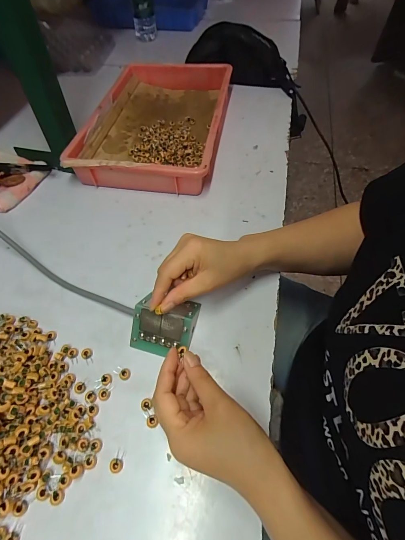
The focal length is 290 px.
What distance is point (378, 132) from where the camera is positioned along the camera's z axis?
71.51 inches

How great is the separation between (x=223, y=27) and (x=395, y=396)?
0.728 meters

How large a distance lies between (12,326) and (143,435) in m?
0.203

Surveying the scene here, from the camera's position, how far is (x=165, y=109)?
625 mm

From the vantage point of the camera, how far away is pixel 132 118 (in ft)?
1.938

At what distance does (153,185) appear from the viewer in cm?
47.9

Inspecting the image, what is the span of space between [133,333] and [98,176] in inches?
11.09

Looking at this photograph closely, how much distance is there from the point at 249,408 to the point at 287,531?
0.103m

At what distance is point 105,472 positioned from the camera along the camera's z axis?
0.296 m

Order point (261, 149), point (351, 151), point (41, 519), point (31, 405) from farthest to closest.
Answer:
point (351, 151), point (261, 149), point (31, 405), point (41, 519)

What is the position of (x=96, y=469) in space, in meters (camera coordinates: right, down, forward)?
(-0.102, 0.187, 0.297)

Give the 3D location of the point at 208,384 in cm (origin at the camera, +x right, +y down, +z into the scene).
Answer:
(0.5, 10.1, 27.7)

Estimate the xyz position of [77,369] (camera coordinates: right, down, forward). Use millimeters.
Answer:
(-145, 112, 344)

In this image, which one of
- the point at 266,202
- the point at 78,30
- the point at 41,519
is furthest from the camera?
the point at 78,30

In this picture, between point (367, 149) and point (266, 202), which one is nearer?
point (266, 202)

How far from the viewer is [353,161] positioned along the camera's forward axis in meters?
1.673

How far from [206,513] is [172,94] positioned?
2.411ft

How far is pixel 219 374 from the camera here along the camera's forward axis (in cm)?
34.2

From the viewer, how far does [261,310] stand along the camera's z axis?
37.8 centimetres

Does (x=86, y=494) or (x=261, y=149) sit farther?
(x=261, y=149)

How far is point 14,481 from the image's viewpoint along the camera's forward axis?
28.2cm

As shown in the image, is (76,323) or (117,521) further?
(76,323)

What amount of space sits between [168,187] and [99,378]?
300 mm
